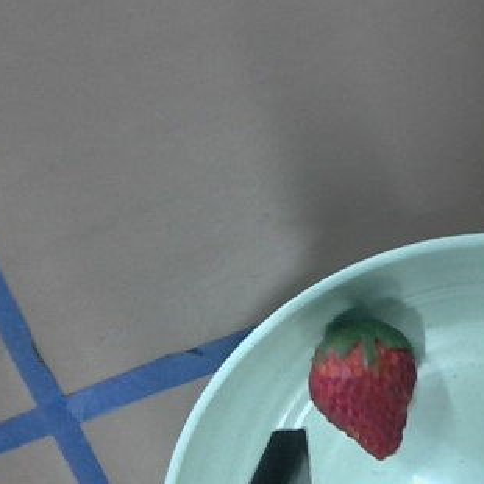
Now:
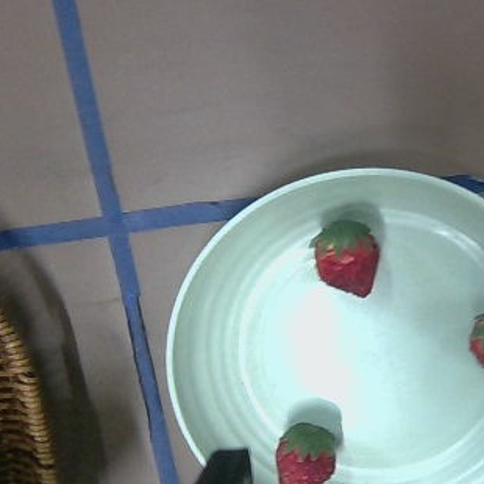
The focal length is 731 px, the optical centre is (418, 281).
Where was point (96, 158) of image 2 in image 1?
[6, 325]
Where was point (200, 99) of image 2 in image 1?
[132, 200]
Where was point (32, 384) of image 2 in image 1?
out of view
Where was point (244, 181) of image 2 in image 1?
[228, 308]
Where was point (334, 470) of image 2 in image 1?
out of view
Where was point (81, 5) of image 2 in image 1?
out of view
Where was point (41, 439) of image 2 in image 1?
out of view
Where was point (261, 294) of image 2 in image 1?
hidden
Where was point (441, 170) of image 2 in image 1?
out of view
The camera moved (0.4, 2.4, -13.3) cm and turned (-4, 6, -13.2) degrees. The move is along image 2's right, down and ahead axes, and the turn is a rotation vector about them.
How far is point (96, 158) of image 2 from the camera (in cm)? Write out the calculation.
Match in image 1: (6, 325)
Lens distortion: small
Corrected for the turn = (6, 325) rotated by (4, -6, 13.2) degrees = (-95, 164)
Parallax in x = -95 − 96 = -191 px
Pixels from centre = -95 − 418 = -513 px
Depth = (focal length × move right − pixels from centre × move ahead) / parallax = (731 × 0.4 − (-513) × (-13.3)) / (-191) = (292.4 − 6822.9) / (-191) = -6530.5 / (-191) = 34.2 cm
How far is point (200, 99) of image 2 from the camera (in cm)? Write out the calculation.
Match in image 1: (132, 200)
Lens distortion: small
Corrected for the turn = (132, 200) rotated by (4, -6, 13.2) degrees = (70, 67)
Parallax in x = 70 − 200 = -130 px
Pixels from centre = 70 − 418 = -348 px
Depth = (focal length × move right − pixels from centre × move ahead) / parallax = (731 × 0.4 − (-348) × (-13.3)) / (-130) = (292.4 − 4628.4) / (-130) = -4336 / (-130) = 33.4 cm
